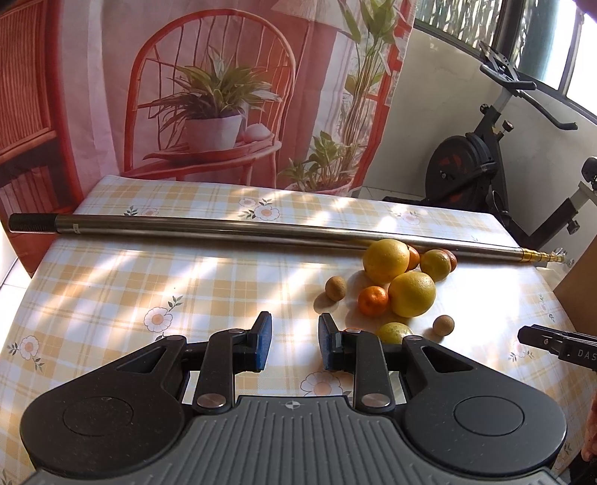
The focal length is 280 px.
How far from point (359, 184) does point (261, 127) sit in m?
0.613

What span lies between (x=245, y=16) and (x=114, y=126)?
0.343m

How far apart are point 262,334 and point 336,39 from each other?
0.774 meters

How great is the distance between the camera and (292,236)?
0.359 metres

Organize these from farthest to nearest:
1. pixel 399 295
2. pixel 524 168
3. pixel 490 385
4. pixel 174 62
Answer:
pixel 524 168 > pixel 174 62 > pixel 399 295 > pixel 490 385

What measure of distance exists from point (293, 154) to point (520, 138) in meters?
1.162

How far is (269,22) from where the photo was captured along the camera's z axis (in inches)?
17.70

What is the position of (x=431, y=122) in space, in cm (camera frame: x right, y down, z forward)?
(76.0, -71.5, 127.8)

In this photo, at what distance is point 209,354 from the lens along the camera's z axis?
0.272 ft

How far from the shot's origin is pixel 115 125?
415mm

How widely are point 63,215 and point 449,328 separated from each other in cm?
54.2

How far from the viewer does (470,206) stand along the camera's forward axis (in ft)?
3.488

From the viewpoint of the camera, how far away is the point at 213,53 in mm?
438

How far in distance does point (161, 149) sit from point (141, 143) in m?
0.049

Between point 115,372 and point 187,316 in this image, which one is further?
point 187,316

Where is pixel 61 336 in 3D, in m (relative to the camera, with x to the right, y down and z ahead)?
(-0.245, 0.089, 0.209)

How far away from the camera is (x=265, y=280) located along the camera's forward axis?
323 millimetres

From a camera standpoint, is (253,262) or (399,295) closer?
(399,295)

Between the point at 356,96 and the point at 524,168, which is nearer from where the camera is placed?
the point at 356,96

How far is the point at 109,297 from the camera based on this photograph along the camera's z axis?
0.854 ft

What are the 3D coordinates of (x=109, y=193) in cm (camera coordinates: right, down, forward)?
(-31.8, -10.3, 40.1)

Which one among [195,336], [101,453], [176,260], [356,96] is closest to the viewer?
[101,453]

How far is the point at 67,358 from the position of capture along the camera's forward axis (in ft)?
0.641
